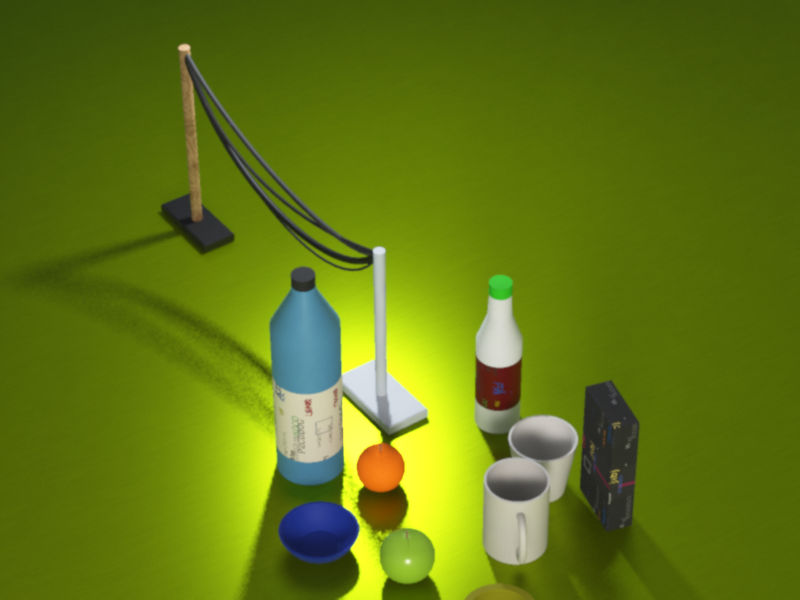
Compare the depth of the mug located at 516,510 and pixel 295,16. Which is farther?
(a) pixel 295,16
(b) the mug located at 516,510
a
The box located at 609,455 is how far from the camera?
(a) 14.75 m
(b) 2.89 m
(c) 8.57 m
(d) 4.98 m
b
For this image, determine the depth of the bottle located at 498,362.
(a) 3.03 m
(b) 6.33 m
a
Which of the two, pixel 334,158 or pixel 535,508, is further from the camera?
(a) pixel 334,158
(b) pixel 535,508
a
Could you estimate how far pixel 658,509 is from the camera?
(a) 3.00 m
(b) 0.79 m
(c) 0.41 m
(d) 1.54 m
a
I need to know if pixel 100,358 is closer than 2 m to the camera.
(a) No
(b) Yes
a
